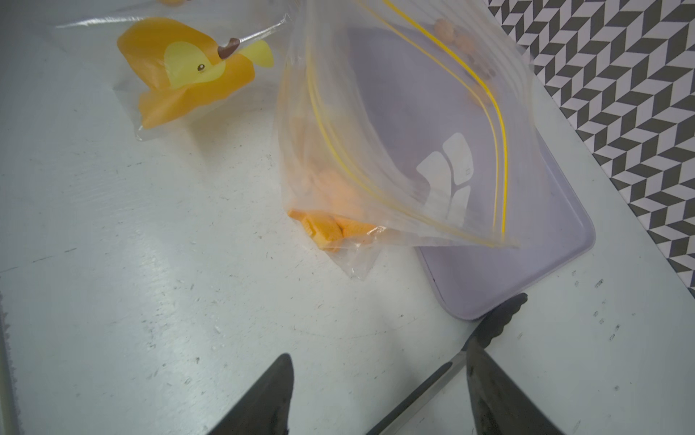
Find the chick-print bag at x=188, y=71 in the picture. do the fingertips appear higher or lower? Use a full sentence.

The fingertips are lower in the picture.

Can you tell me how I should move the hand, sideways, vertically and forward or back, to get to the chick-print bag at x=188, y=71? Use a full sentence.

The gripper-frame move from the fingertips to the chick-print bag at x=188, y=71 is 15.1 cm left, 10.3 cm up and 18.9 cm forward.

